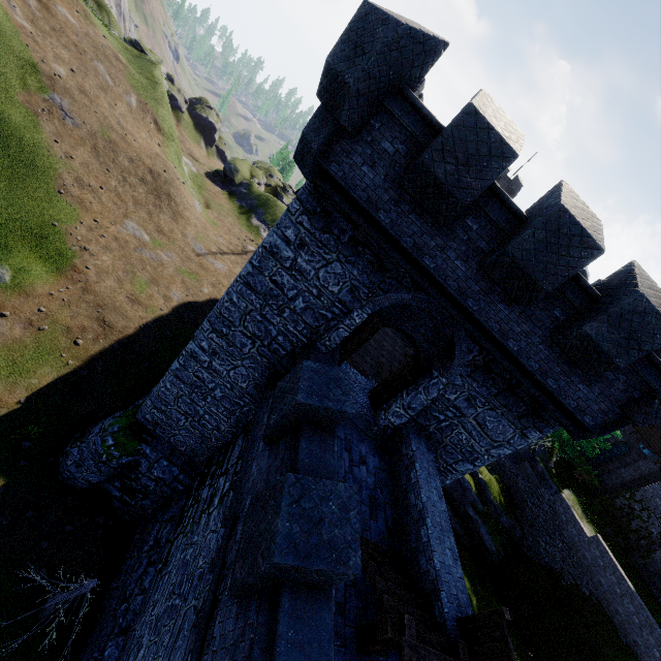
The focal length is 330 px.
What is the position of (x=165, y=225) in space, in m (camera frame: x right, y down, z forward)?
(-13.17, -8.38, 26.42)

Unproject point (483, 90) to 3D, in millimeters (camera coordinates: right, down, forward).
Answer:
(3096, -4848, 6672)

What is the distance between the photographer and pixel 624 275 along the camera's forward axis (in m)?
7.32

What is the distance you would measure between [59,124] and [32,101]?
175 centimetres

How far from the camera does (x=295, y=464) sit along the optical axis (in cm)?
673

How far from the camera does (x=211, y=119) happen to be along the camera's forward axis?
53.7 metres

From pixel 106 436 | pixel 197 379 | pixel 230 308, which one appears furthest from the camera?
pixel 106 436

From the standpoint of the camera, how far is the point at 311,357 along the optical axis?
932 cm

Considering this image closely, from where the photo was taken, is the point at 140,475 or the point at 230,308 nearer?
the point at 230,308

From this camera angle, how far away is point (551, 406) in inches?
345

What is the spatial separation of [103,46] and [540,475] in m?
53.1

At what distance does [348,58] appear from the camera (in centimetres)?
634

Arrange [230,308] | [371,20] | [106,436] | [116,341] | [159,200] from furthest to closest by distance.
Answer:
1. [159,200]
2. [116,341]
3. [106,436]
4. [230,308]
5. [371,20]

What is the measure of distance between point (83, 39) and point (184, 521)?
38799 millimetres

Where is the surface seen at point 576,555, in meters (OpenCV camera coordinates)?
(17.74, 16.17, 23.80)

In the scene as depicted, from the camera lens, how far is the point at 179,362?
1180cm

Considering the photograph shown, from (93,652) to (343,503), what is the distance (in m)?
11.8

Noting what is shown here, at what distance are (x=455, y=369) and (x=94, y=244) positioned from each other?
22.4m

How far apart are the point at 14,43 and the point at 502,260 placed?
34240 mm

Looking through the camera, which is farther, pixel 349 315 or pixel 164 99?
pixel 164 99

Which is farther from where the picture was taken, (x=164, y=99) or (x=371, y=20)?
(x=164, y=99)

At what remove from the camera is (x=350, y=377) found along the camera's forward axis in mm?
8117

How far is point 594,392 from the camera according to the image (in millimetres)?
8250
